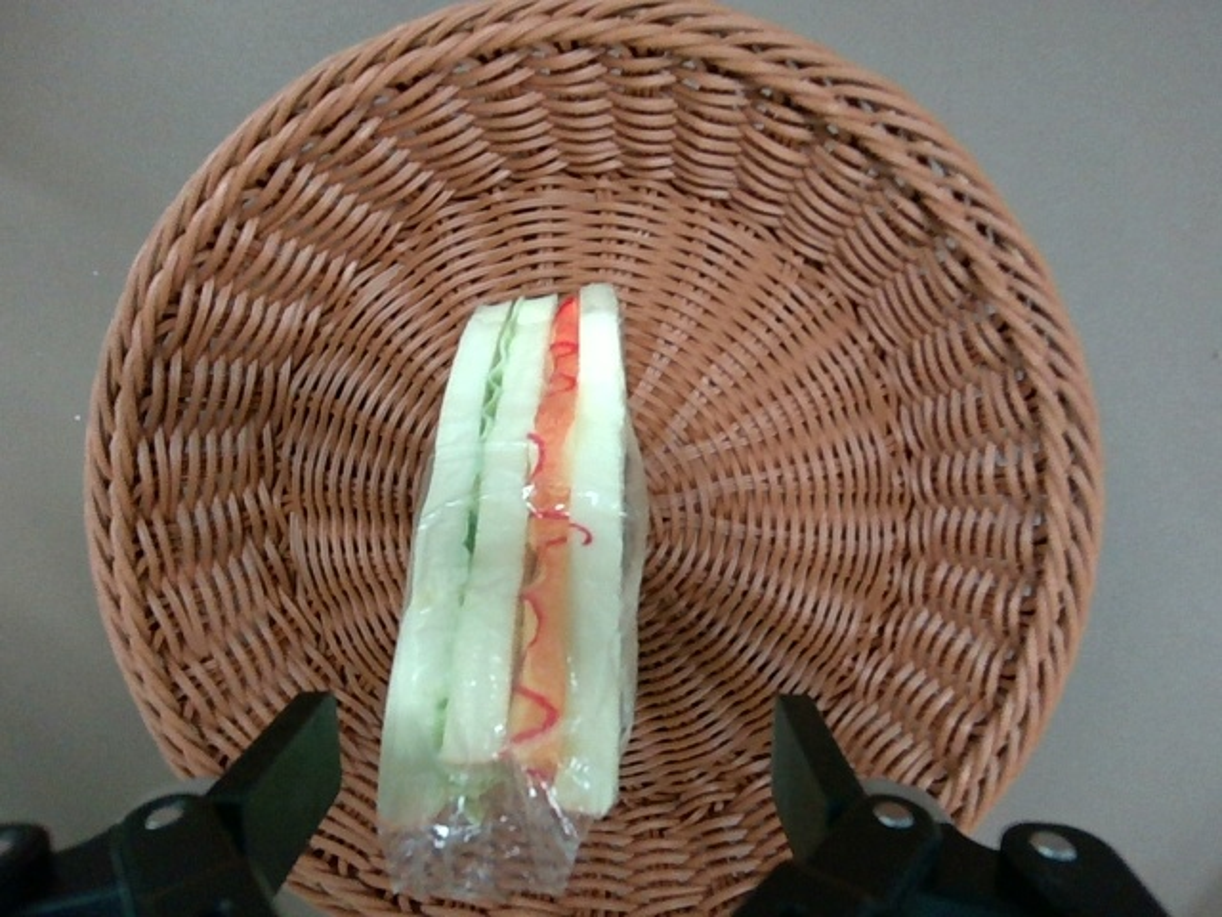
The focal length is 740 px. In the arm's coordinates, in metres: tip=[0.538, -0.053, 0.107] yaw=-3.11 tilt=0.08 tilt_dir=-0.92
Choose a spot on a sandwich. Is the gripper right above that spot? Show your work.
Sandwich: pixel (510, 614)
Spot straight below the gripper: (561, 705)
Error right in the picture ≈ -0.010 m
Error up in the picture ≈ 0.021 m
Picture right, in the arm's axes = (cos(yaw), sin(yaw)) = (cos(-3.11), sin(-3.11)) = (-1.000, -0.032)
Picture up, in the arm's axes = (-sin(yaw), cos(yaw)) = (0.032, -1.000)
Move = error right × picture right + error up × picture up = -0.010 × (-1.000, -0.032) + 0.021 × (0.032, -1.000) = (0.011, -0.021) m
New position = tip + move = (0.538, -0.053) + (0.011, -0.021) = (0.549, -0.074) m
Distance to move = √(0.011² + (-0.021)²) = 0.024 m
Lined up (within 0.02 m)? 0.024 ≥ 0.02, so no
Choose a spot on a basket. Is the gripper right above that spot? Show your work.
Basket: pixel (900, 346)
Spot straight below the gripper: (561, 705)
Error right in the picture ≈ 0.101 m
Error up in the picture ≈ 0.083 m
Picture right, in the arm's axes = (cos(yaw), sin(yaw)) = (cos(-3.11), sin(-3.11)) = (-1.000, -0.032)
Picture up, in the arm's axes = (-sin(yaw), cos(yaw)) = (0.032, -1.000)
Move = error right × picture right + error up × picture up = 0.101 × (-1.000, -0.032) + 0.083 × (0.032, -1.000) = (-0.098, -0.086) m
New position = tip + move = (0.538, -0.053) + (-0.098, -0.086) = (0.440, -0.139) m
Distance to move = √((-0.098)² + (-0.086)²) = 0.130 m
Lined up (within 0.02 m)? 0.130 ≥ 0.02, so no
